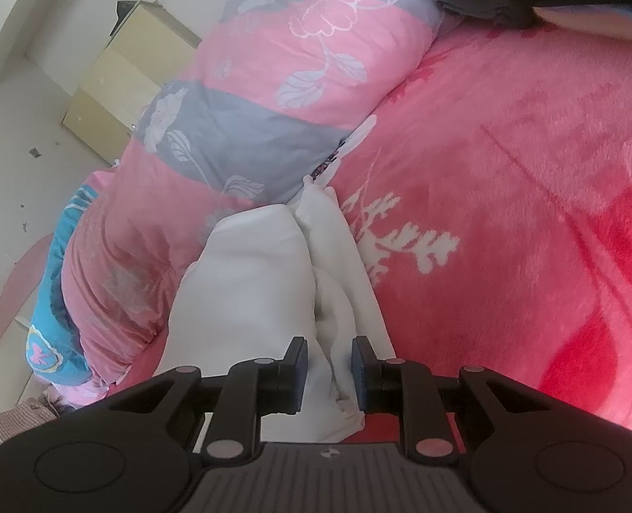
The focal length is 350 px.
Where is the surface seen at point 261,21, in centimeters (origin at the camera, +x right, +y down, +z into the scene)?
(-9.1, -37.7, 47.8)

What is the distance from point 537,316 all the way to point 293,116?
0.388 metres

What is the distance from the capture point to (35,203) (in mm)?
1616

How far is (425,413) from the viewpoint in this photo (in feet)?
0.224

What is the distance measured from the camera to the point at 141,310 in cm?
60.4

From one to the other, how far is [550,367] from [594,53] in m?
0.244

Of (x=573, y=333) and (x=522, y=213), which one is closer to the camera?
(x=573, y=333)

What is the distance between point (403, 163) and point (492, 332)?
7.87 inches

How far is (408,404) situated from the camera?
73 mm

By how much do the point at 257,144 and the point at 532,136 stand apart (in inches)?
13.59

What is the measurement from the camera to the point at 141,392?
2.91 inches

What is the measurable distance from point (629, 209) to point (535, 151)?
0.264 ft

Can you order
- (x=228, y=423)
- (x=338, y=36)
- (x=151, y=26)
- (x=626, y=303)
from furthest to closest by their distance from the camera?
(x=151, y=26) > (x=338, y=36) > (x=626, y=303) > (x=228, y=423)

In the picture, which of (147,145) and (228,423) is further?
(147,145)

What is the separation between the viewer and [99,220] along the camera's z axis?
1.699 feet

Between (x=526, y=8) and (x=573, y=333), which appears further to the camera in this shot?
(x=526, y=8)

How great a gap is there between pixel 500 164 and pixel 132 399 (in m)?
0.222

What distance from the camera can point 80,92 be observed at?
6.432ft

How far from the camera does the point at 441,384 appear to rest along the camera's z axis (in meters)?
0.087

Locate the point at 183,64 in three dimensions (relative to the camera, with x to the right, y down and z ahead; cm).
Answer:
(-89.3, -126.9, 200.4)

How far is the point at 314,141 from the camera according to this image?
1.527ft

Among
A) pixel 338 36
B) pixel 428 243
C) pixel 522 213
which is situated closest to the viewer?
pixel 522 213

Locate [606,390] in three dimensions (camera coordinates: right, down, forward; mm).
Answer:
(110, 52, 94)
